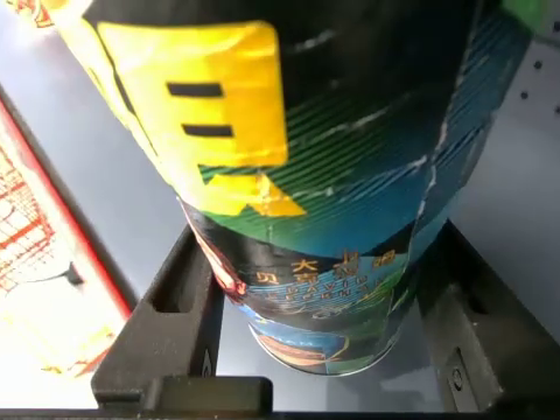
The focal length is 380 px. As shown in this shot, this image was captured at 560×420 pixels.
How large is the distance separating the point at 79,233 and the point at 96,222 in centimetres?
1.5

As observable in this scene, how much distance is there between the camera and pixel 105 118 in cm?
38.9

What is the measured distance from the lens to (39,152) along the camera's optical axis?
14.80 inches

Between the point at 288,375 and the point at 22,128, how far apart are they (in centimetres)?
38.0

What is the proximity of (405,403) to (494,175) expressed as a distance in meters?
0.173

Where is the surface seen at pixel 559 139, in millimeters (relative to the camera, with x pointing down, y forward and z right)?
(-51, 273, 204)

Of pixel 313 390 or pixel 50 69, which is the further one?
pixel 50 69

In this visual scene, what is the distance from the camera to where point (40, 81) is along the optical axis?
1.484ft

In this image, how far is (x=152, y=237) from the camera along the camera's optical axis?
0.287 meters

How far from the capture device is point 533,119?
0.912 ft

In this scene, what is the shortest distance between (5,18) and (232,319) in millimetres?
619

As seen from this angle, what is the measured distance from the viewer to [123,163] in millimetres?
342

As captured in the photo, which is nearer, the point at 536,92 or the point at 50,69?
the point at 536,92

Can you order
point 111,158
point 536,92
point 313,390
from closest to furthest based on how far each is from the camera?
point 313,390
point 536,92
point 111,158

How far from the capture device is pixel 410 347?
0.211m

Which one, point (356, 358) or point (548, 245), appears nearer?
point (356, 358)

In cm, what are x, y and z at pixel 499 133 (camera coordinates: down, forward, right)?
(-6.0, 29.6, 17.3)

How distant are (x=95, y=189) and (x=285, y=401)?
0.232m

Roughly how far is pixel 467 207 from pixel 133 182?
260 mm

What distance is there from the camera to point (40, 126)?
1.293ft

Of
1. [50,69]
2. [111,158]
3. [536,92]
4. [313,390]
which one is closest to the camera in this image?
[313,390]

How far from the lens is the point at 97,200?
0.319 m

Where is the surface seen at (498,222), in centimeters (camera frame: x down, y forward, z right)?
(0.8, 25.2, 14.6)
